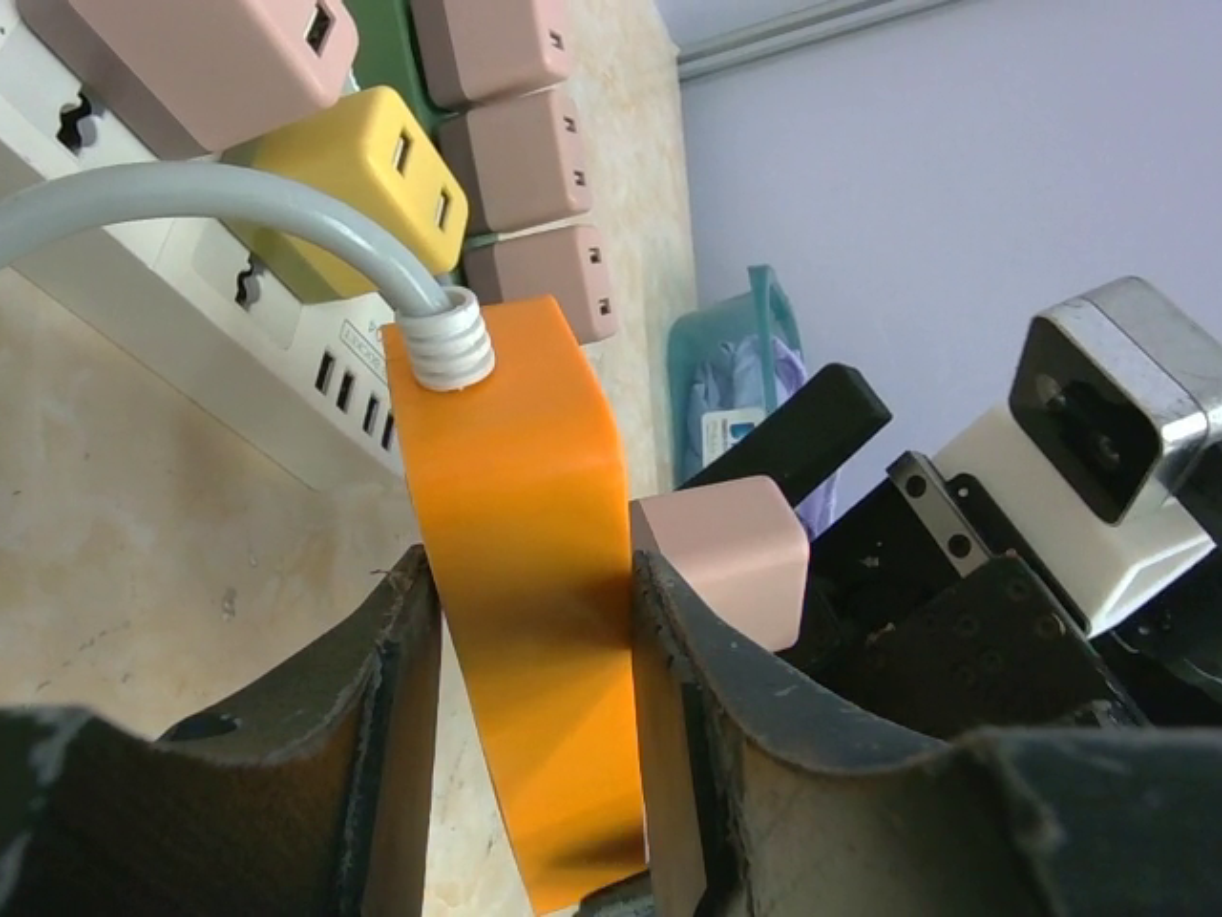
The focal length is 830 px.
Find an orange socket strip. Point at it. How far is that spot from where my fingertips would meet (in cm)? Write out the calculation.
Where the fingertips would meet: at (538, 566), depth ≈ 14.9 cm
Orange socket strip: at (510, 444), depth ≈ 11.5 cm
Ahead = object depth - fingertip depth = 11.5 - 14.9 = -3.4 cm
Right of the fingertips ≈ -0.4 cm
Down from the fingertips ≈ -2.1 cm
Distance = √(ahead² + right² + down²) = √((-3.4)² + (-0.4)² + (-2.1)²) = 4.0 cm
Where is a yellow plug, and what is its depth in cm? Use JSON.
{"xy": [359, 151], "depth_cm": 16.9}
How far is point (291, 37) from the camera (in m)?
0.15
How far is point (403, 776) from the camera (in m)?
0.10
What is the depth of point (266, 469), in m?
0.24
